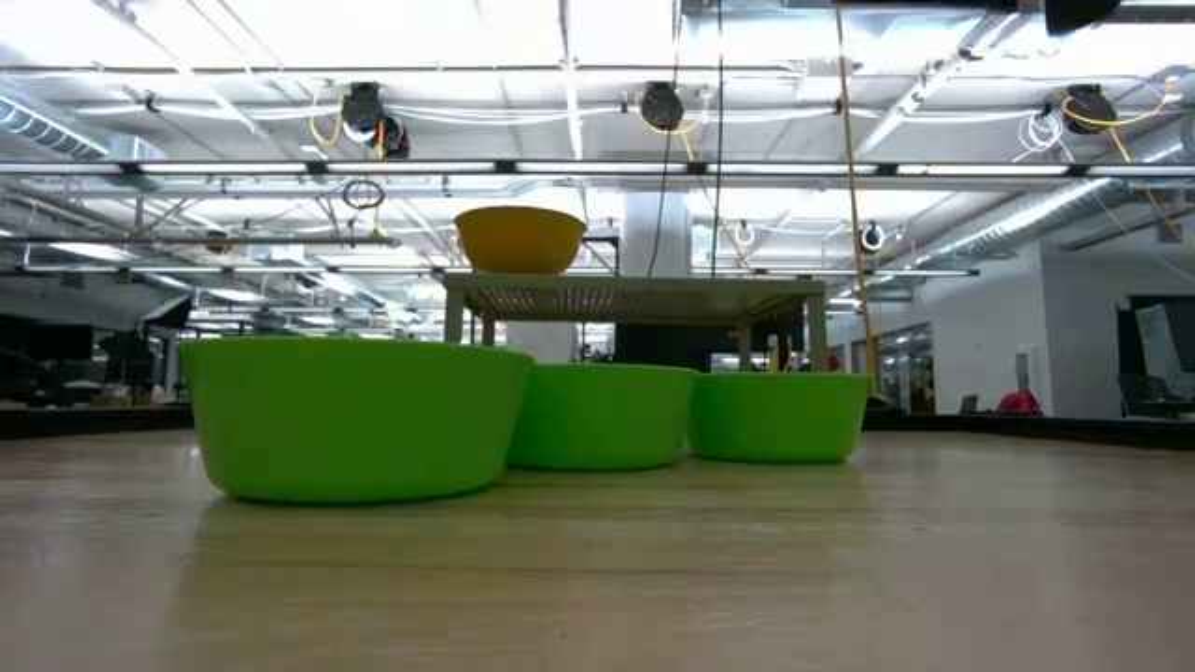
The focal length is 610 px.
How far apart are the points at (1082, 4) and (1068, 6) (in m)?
0.003
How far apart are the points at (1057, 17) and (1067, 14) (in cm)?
0.2
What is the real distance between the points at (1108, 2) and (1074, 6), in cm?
0.8
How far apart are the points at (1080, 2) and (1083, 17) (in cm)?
0.7
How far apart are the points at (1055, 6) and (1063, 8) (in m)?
0.002
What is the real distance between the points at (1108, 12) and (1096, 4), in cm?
0.7
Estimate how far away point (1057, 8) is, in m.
0.187
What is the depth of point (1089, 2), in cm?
18.3
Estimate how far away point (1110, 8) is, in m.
0.184
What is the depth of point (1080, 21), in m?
0.190
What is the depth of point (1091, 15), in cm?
18.7
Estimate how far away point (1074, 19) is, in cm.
18.9
